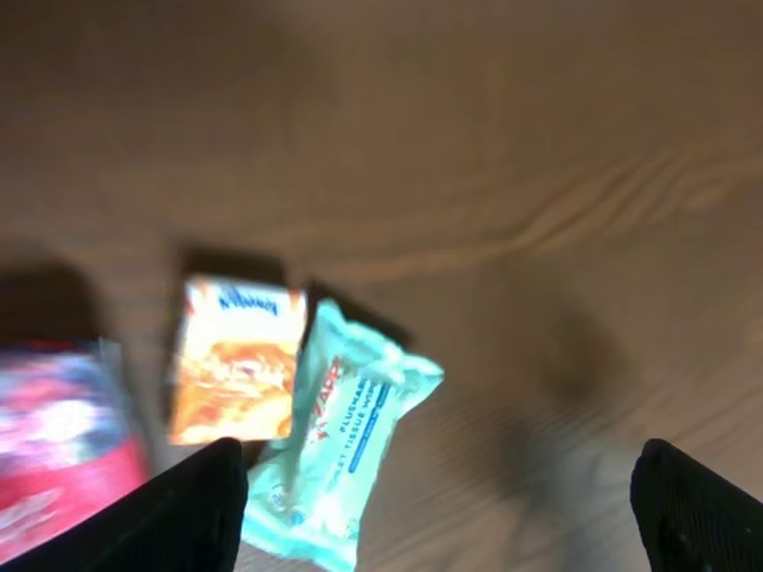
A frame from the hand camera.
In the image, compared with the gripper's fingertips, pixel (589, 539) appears lower.
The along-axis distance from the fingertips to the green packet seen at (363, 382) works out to 0.143 m.
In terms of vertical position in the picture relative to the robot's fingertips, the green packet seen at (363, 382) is further up.
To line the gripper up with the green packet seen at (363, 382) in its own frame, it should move 0.037 m to the left and 0.086 m down.
